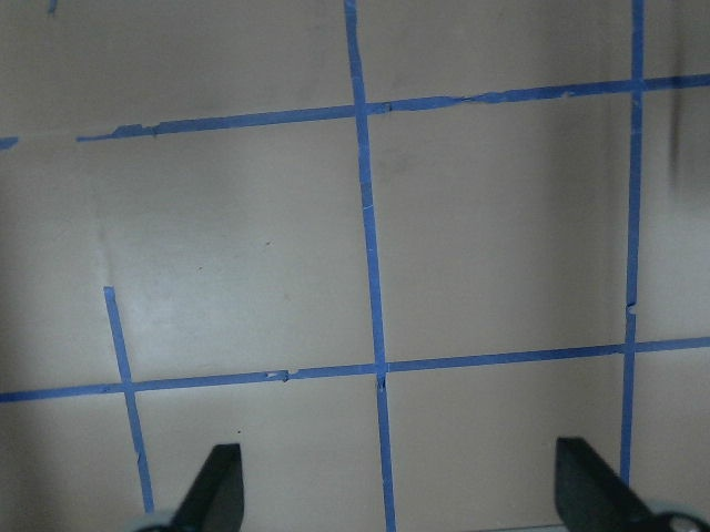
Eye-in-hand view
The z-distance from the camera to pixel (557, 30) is 17.0 in.
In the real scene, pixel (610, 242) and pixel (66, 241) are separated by 19.6 in, point to point.
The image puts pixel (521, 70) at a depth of 17.2 in.
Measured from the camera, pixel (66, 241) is 18.5 in away.
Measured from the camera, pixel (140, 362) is 19.5 in away.
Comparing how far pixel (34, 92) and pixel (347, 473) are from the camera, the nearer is pixel (34, 92).
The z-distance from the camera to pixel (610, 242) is 18.5 in.
